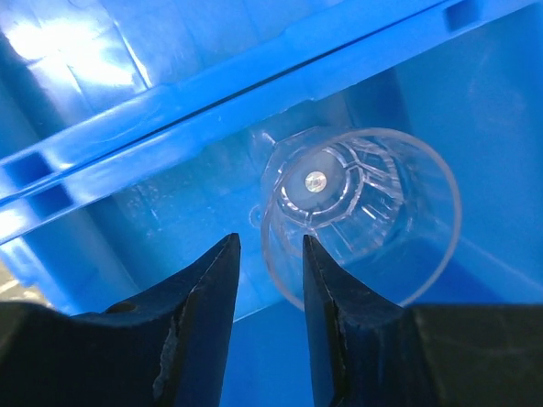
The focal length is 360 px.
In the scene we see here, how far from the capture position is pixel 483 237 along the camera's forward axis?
191mm

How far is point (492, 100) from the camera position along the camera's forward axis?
14.1 centimetres

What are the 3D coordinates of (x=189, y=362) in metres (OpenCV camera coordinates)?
(-0.017, 0.033, 0.076)

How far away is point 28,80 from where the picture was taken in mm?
195

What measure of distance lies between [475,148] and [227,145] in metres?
0.132

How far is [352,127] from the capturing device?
21.5 centimetres

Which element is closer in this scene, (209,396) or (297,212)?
(209,396)

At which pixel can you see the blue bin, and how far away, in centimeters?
(118,146), 10.4 centimeters

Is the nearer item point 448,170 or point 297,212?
point 448,170

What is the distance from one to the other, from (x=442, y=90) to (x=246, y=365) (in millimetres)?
183

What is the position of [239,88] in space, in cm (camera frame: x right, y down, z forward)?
(-0.9, -3.3, 10.3)

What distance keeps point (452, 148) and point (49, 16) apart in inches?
8.66

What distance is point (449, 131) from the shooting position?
179mm

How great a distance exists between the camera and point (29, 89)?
197 millimetres

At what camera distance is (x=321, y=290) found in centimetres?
8.8

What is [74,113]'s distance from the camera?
0.663 ft
